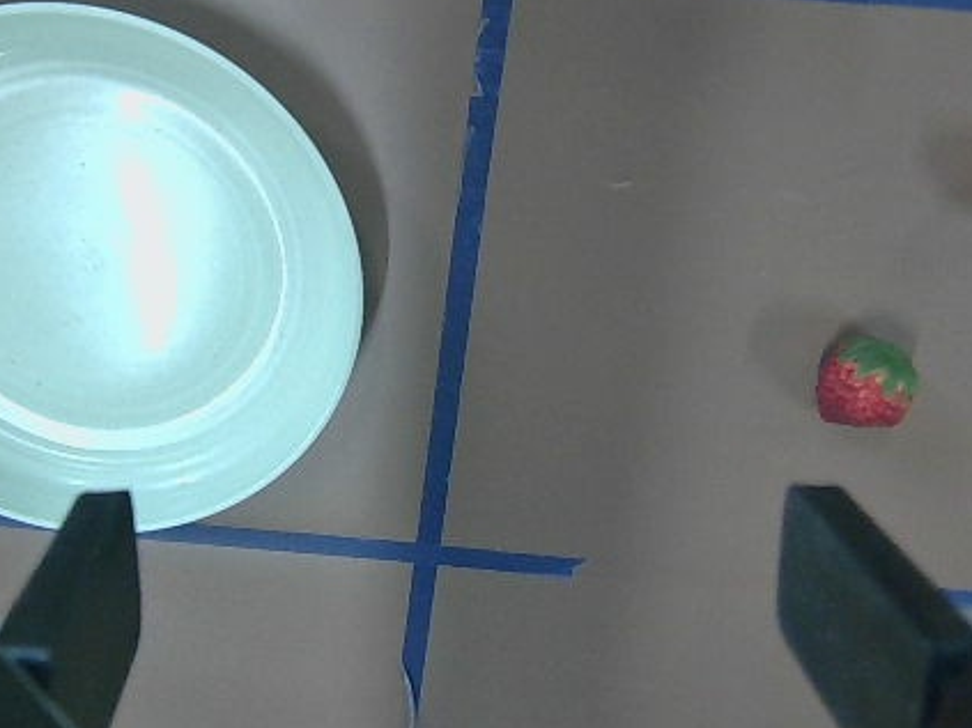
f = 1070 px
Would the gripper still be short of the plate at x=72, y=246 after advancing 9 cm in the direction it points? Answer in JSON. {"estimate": true}
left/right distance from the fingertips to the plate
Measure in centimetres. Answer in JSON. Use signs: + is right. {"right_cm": -12.6}
